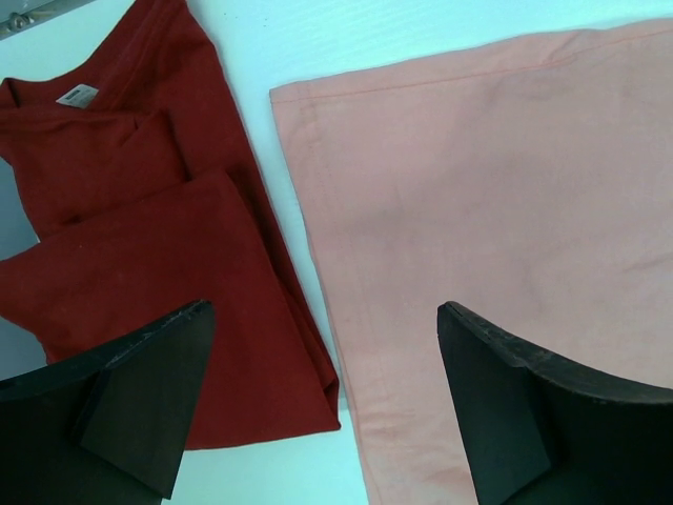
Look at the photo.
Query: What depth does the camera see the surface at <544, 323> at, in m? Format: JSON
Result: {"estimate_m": 0.246}
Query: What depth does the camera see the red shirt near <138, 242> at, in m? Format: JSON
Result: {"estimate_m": 0.261}
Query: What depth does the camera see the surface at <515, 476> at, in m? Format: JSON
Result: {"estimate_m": 0.083}
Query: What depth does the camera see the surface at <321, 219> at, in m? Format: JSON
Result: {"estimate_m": 0.267}
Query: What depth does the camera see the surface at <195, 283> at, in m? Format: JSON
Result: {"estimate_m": 0.264}
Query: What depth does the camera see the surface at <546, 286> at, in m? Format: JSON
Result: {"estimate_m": 0.241}
